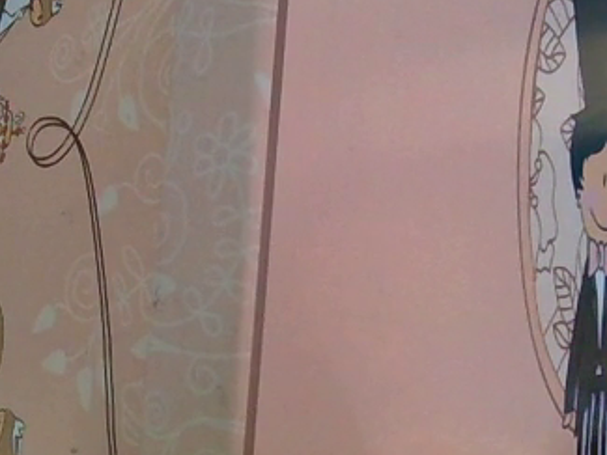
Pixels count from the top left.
- Camera-to-point (64, 62) range?
- 9.8 cm
- Of point (563, 362) and point (2, 388), which is a longer way from the camera?
- point (563, 362)
- Depth reading at point (122, 288)?
- 8.4 cm
- Point (563, 362) is how far from point (122, 288)?
- 7.9 cm
